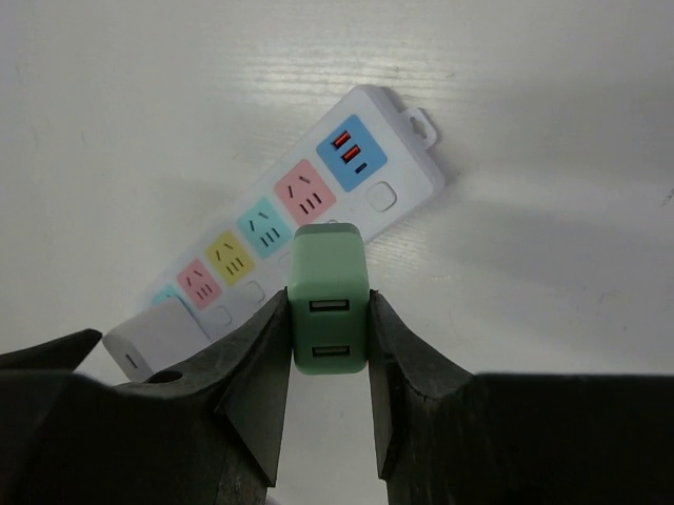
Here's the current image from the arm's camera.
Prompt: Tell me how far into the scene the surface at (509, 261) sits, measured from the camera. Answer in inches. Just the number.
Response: 10.3

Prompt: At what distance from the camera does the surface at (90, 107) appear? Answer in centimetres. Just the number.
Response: 35.2

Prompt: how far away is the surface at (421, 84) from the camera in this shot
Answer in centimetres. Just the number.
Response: 24.7

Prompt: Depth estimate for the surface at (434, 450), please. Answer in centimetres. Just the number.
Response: 3.1

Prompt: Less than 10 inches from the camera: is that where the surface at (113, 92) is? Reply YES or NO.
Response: NO

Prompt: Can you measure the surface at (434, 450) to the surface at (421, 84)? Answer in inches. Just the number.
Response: 9.7

